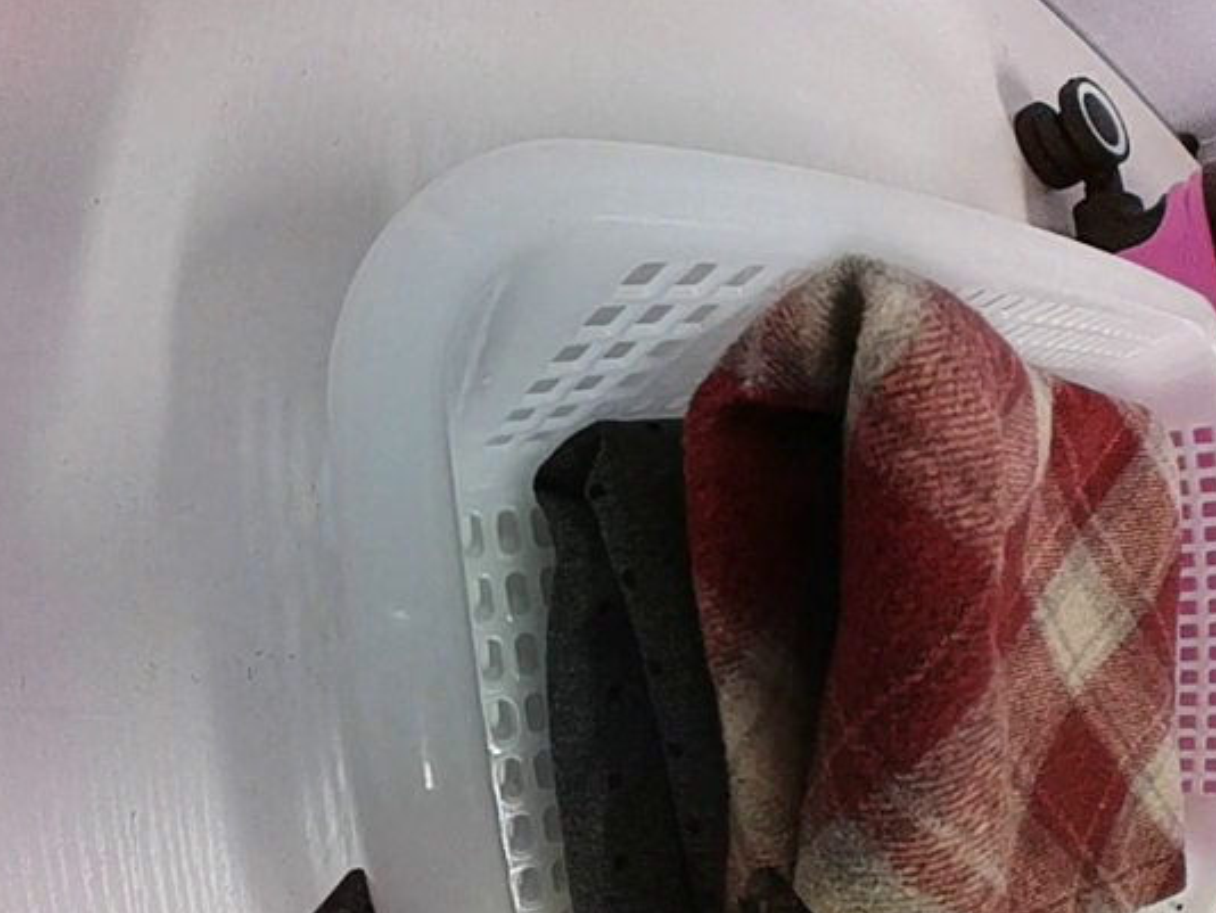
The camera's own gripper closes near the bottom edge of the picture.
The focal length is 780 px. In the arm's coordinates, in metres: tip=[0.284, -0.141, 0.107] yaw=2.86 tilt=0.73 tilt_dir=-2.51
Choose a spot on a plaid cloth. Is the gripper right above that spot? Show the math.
Plaid cloth: at (934, 527)
Spot straight below the gripper: (371, 762)
Error right in the image ≈ 0.059 m
Error up in the image ≈ 0.052 m
Image right, in the arm's axes = (cos(yaw), sin(yaw)) = (cos(2.86), sin(2.86)) = (-0.961, 0.278)
Image up, in the arm's axes = (-sin(yaw), cos(yaw)) = (-0.278, -0.961)
Move = error right * image right + error up * image up = 0.059 * (-0.961, 0.278) + 0.052 * (-0.278, -0.961) = (-0.071, -0.034) m
New position = tip + move = (0.284, -0.141) + (-0.071, -0.034) = (0.213, -0.175) m
Length of the move = sqrt((-0.071)^2 + (-0.034)^2) = 0.079 m
Lined up (within 0.02 m)? 0.079 >= 0.02, so no
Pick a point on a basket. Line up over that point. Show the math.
Basket: at (559, 288)
Spot straight below the gripper: (371, 762)
Error right in the image ≈ 0.002 m
Error up in the image ≈ 0.086 m
Image right, in the arm's axes = (cos(yaw), sin(yaw)) = (cos(2.86), sin(2.86)) = (-0.961, 0.278)
Image up, in the arm's axes = (-sin(yaw), cos(yaw)) = (-0.278, -0.961)
Move = error right * image right + error up * image up = 0.002 * (-0.961, 0.278) + 0.086 * (-0.278, -0.961) = (-0.026, -0.082) m
New position = tip + move = (0.284, -0.141) + (-0.026, -0.082) = (0.258, -0.223) m
Length of the move = sqrt((-0.026)^2 + (-0.082)^2) = 0.086 m
Already lined up (within 0.02 m)? 0.086 >= 0.02, so no
